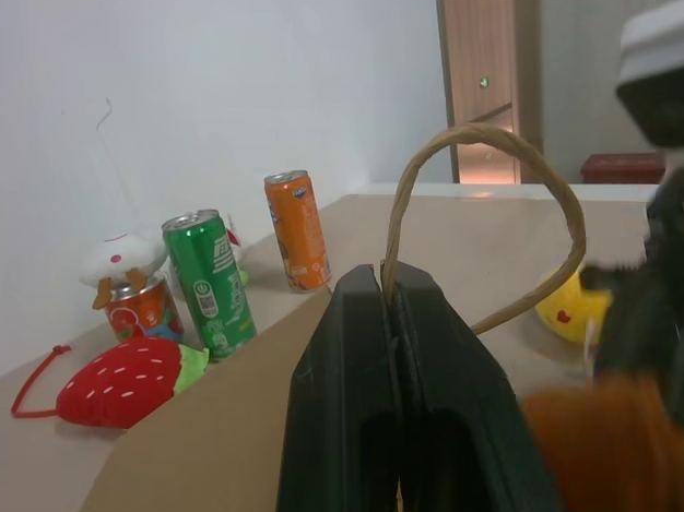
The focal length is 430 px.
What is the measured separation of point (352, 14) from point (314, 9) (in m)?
0.107

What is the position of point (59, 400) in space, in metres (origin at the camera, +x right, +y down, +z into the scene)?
(-0.237, 0.122, 0.358)

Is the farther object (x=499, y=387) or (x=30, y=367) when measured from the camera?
(x=30, y=367)

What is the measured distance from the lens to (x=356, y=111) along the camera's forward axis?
901 millimetres

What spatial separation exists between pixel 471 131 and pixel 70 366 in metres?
0.524

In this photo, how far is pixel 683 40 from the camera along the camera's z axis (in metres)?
0.127

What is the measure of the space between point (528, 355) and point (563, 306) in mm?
49

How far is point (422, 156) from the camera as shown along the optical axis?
94 mm

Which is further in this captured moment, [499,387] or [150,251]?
[150,251]

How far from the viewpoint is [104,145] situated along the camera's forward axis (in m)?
0.536

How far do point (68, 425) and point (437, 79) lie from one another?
3.613 ft

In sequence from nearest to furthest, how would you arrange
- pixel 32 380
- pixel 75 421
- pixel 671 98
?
1. pixel 671 98
2. pixel 75 421
3. pixel 32 380

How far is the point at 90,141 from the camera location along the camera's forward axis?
52.4cm

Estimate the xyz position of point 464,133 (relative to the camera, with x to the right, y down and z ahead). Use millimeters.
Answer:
(23, -23, 82)

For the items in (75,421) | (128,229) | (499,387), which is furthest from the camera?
(128,229)

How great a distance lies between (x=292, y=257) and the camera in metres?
0.515

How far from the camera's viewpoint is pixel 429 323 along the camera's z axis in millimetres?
69

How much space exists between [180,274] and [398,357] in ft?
1.207

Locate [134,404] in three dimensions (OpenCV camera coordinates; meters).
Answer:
(-0.165, 0.118, 0.340)

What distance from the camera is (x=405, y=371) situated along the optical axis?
6.4 cm

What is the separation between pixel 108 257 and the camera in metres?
0.408

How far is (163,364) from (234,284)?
0.095 meters

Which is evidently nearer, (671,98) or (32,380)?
(671,98)
